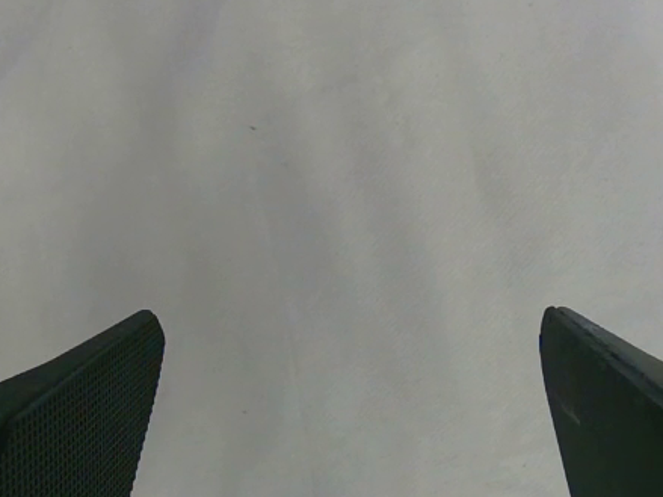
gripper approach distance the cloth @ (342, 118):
0.143 m
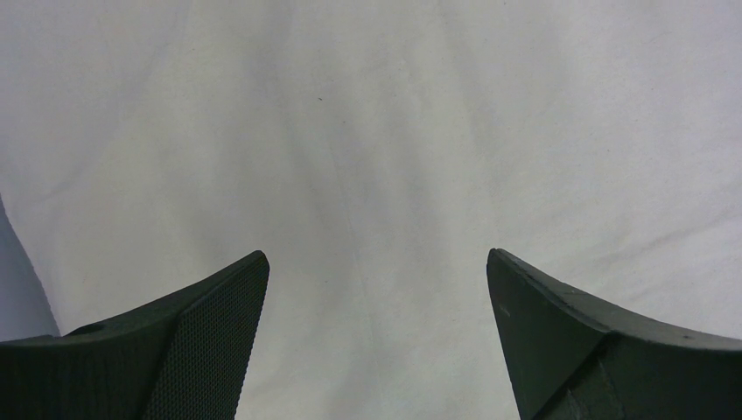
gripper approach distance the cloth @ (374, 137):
0.117 m
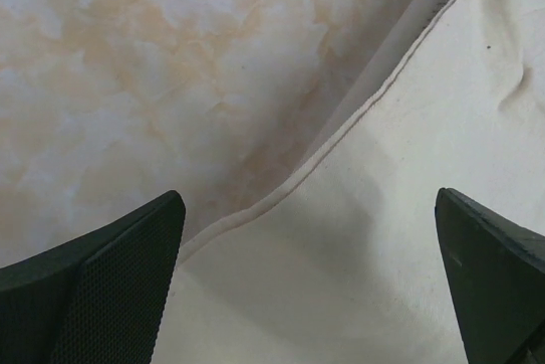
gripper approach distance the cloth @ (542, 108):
0.112 m
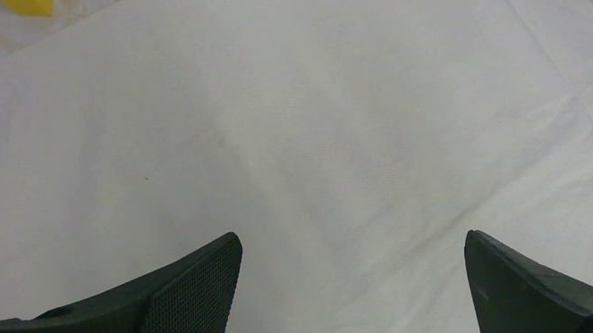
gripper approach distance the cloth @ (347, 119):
0.169 m
